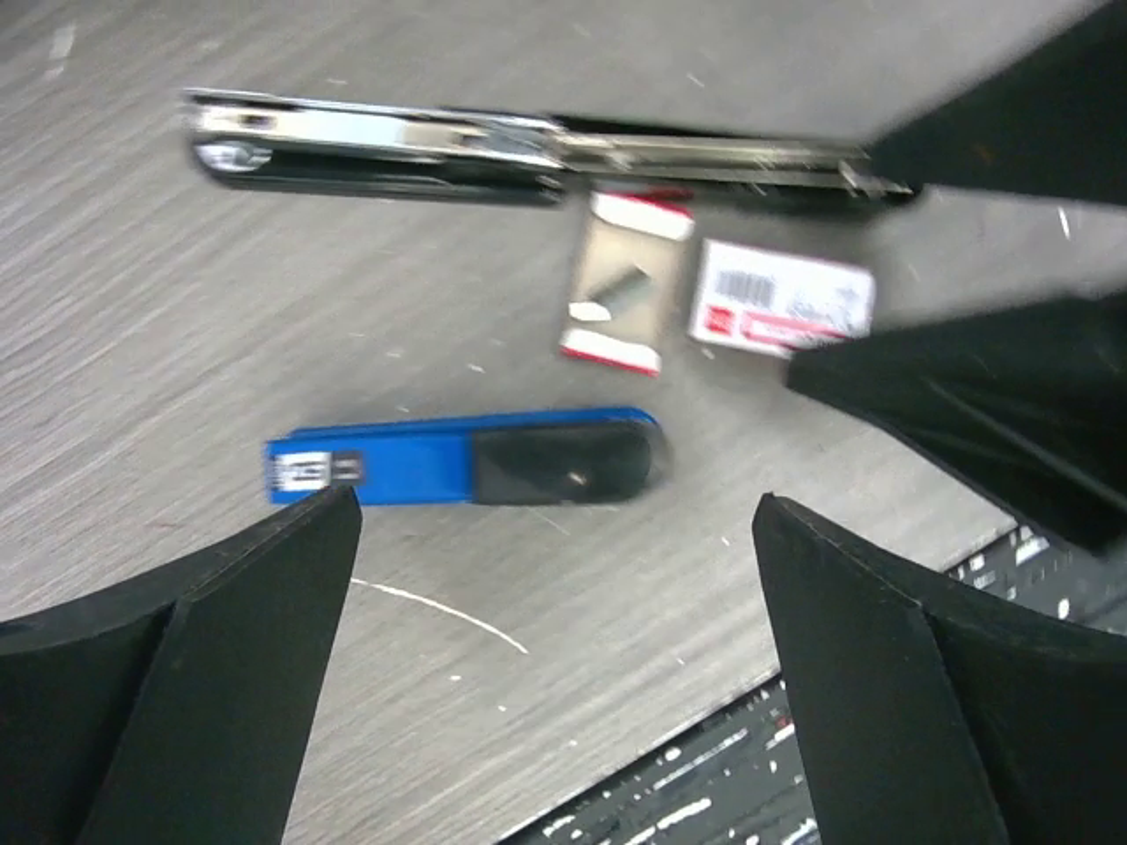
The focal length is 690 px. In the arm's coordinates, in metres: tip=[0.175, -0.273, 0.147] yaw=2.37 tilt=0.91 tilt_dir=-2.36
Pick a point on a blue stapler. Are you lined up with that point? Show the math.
Blue stapler: at (585, 456)
Where the gripper would land if lowered straight down: (551, 483)
Offset right in the image ≈ 0.011 m
Offset up in the image ≈ 0.008 m
Image right, in the arm's axes = (cos(yaw), sin(yaw)) = (cos(2.37), sin(2.37)) = (-0.717, 0.697)
Image up, in the arm's axes = (-sin(yaw), cos(yaw)) = (-0.697, -0.717)
Move = offset right × image right + offset up × image up = 0.011 × (-0.717, 0.697) + 0.008 × (-0.697, -0.717) = (-0.013, 0.002) m
Target = tip + move = (0.175, -0.273) + (-0.013, 0.002) = (0.162, -0.271) m
Distance to move = √((-0.013)² + 0.002²) = 0.013 m
Lined up (within 0.02 m)? 0.013 < 0.02, so yes
